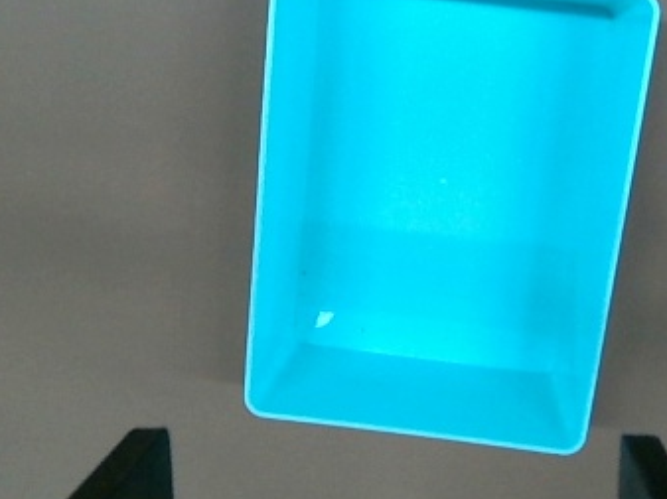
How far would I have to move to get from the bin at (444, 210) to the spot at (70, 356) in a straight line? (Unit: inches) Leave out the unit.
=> 13.5
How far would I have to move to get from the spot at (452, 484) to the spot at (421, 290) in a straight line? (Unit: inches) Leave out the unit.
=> 7.0
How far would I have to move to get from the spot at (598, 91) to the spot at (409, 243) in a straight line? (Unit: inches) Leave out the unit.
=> 7.4
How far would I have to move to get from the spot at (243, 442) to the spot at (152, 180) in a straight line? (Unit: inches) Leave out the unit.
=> 9.3
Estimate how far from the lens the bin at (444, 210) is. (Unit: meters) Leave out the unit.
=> 0.591
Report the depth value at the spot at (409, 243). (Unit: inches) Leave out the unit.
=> 23.8
